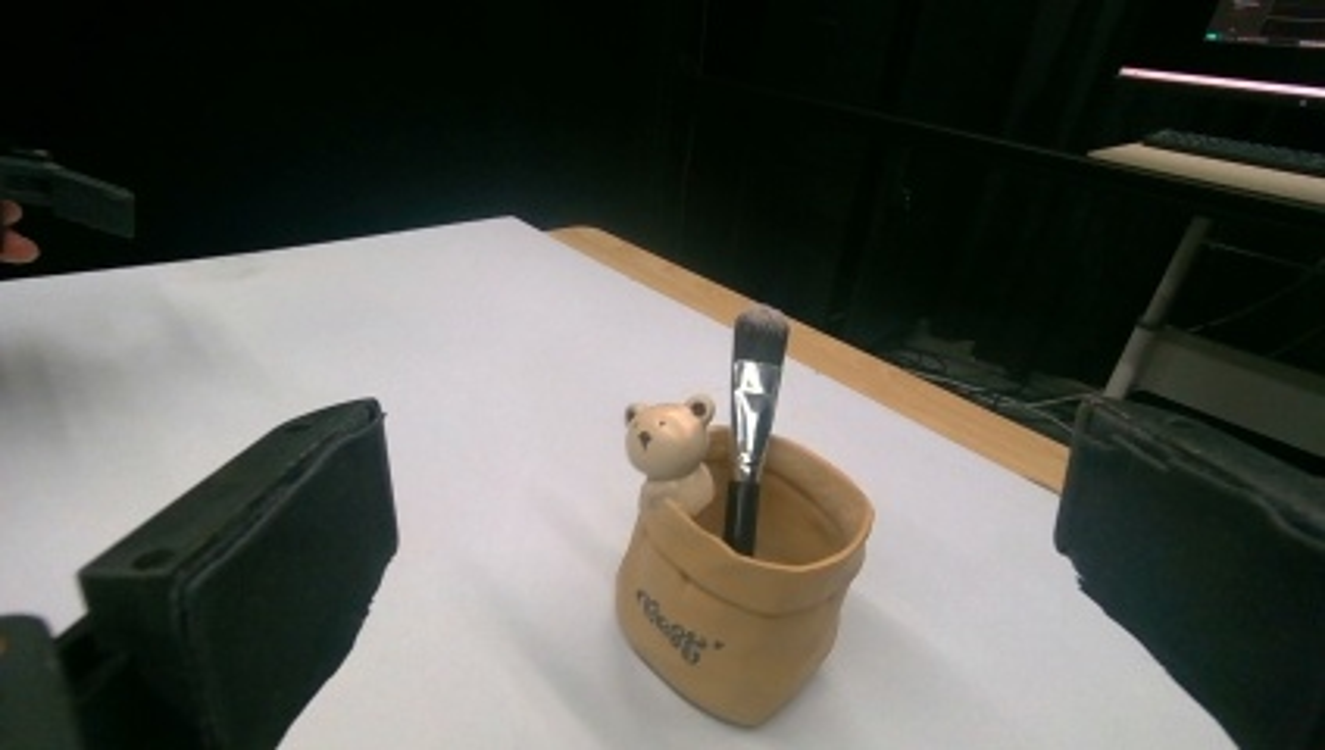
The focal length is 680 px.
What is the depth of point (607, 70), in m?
1.36
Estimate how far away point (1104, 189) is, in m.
0.96
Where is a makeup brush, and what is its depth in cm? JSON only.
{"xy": [760, 323], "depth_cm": 25.8}
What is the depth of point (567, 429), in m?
0.39
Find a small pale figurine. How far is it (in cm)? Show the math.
Pixel: (664, 426)
Edge pixels: (670, 404), (670, 498)
Size in the image = 498 − 404 = 94 px
Real size ≈ 3.0 cm
Distance = focal length × real size ÷ size in the image = 680 × 3.0 ÷ 94 = 21.7 cm
